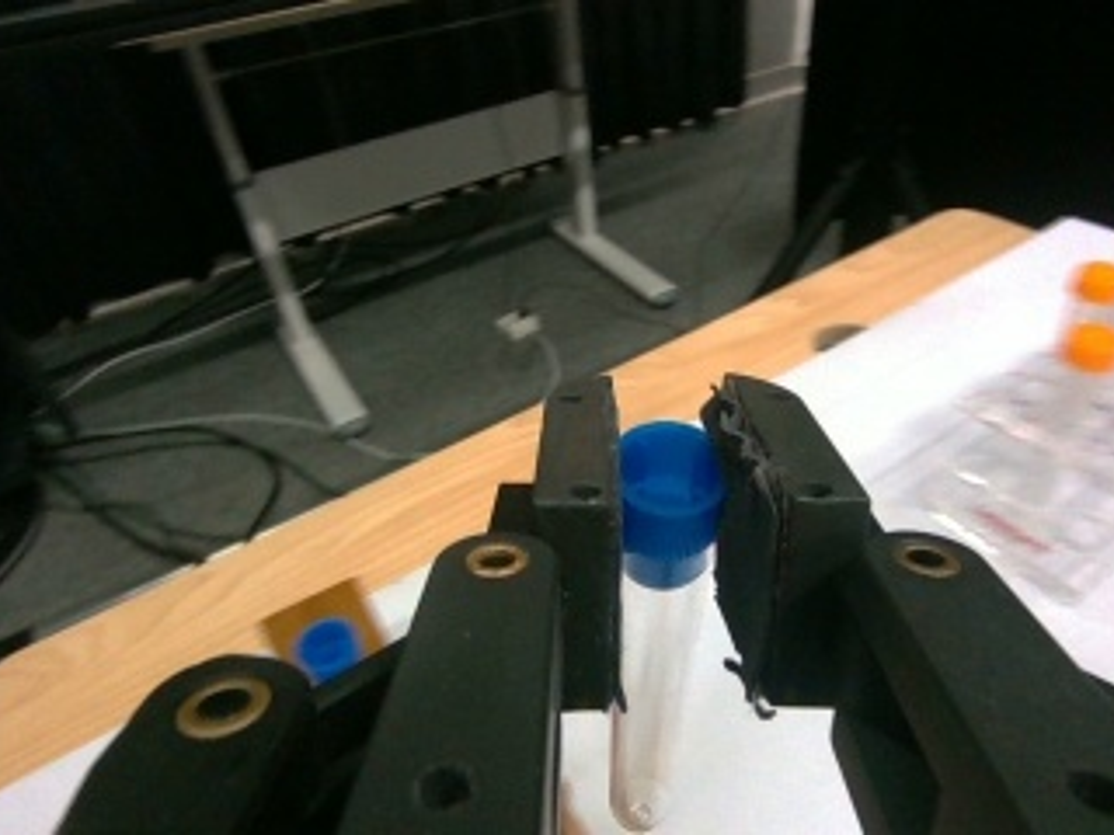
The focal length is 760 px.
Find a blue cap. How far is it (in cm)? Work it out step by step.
Location: (670, 460)
Edges: (671, 422), (671, 586)
Apparent size = 586 - 422 = 164 px
Physical size ~ 2.1 cm
Depth = focal length * physical size / apparent size = 760 * 2.1 / 164 = 9.7 cm
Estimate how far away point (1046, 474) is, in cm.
32.9
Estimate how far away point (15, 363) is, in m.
1.237
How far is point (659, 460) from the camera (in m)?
0.097
